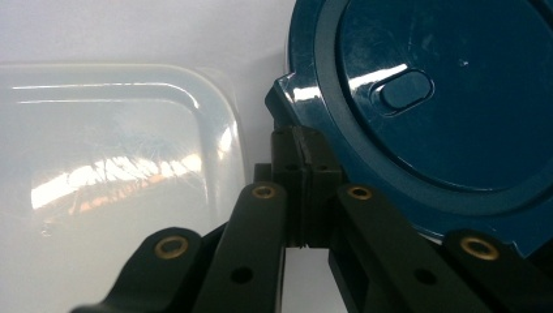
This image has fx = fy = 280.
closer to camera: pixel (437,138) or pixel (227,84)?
pixel (437,138)
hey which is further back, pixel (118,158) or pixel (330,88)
pixel (118,158)
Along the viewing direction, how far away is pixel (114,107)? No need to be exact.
around 158 millimeters
